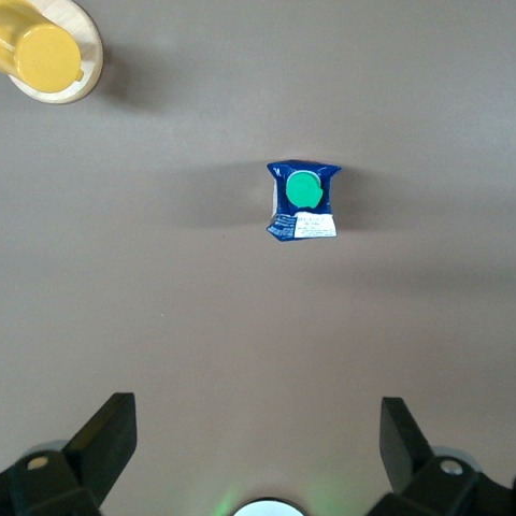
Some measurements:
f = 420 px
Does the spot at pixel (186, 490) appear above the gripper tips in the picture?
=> no
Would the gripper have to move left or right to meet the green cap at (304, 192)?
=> right
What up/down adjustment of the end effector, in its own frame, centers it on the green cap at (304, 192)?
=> up 0.106 m
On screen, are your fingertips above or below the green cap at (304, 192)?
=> below
